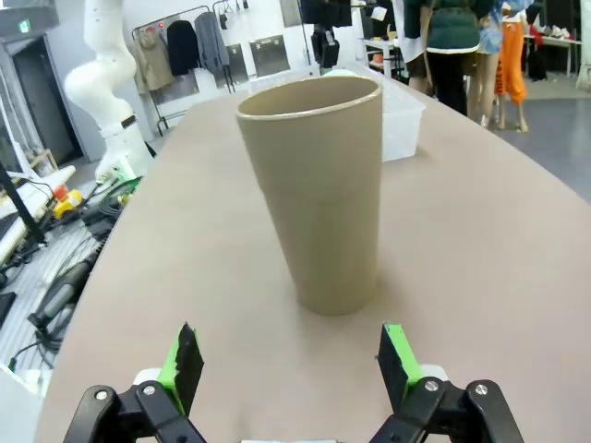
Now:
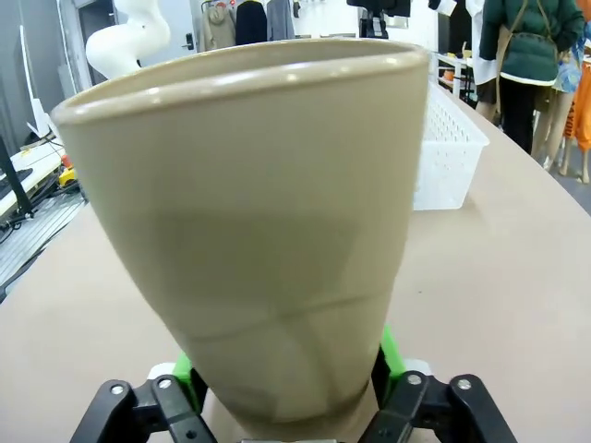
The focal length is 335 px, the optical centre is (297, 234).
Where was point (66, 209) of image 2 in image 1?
[69, 238]
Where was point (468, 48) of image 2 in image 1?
[393, 30]
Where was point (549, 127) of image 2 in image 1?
[481, 88]
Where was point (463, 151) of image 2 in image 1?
[407, 116]
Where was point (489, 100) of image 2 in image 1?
[420, 74]
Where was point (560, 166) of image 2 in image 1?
[497, 122]
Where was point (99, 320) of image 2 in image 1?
[189, 272]
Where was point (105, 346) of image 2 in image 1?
[204, 284]
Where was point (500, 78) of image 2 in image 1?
[427, 53]
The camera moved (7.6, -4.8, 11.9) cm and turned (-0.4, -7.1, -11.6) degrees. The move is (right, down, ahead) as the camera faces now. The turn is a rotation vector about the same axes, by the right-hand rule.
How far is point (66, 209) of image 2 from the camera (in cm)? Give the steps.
In image 1: (69, 238)
Lens distortion: too large to triangulate
Depth ≈ 68.5 cm
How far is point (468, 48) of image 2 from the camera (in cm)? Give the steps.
In image 1: (393, 30)
Lens distortion: too large to triangulate
Depth ≈ 243.4 cm
